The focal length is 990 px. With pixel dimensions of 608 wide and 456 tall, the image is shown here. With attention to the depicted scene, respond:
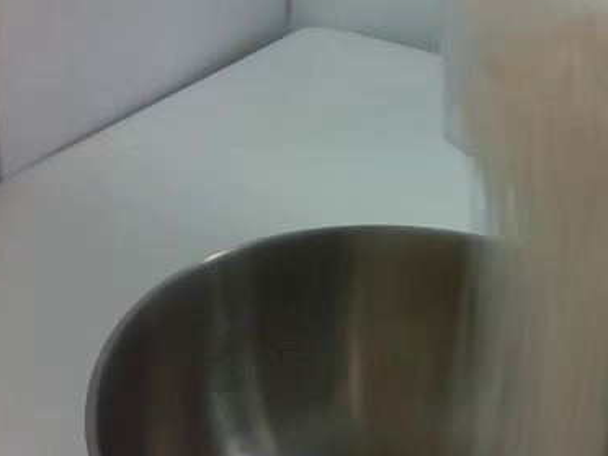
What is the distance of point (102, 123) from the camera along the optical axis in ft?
2.151

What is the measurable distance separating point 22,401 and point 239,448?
4.17 inches

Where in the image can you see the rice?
[554,319]

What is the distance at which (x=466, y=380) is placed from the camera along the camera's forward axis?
0.392m

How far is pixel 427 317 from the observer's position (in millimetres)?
391

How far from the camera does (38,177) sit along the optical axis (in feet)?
1.929

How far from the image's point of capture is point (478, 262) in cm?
38.5

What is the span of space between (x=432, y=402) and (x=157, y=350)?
0.125m

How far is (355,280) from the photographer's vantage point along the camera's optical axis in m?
0.384

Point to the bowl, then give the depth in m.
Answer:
[317, 435], 0.384 m

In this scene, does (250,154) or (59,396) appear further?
(250,154)

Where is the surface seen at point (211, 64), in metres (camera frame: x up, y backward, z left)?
(0.124, -0.774, 0.070)

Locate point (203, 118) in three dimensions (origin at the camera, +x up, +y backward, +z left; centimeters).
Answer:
(7.4, -68.6, 6.8)

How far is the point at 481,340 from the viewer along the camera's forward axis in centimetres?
38.9

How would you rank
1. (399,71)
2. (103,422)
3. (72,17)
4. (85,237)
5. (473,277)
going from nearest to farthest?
(103,422)
(473,277)
(85,237)
(72,17)
(399,71)

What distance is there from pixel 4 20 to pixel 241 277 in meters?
0.262

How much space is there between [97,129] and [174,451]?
0.361 m

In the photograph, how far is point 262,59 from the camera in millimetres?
797

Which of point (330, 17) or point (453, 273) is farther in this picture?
point (330, 17)
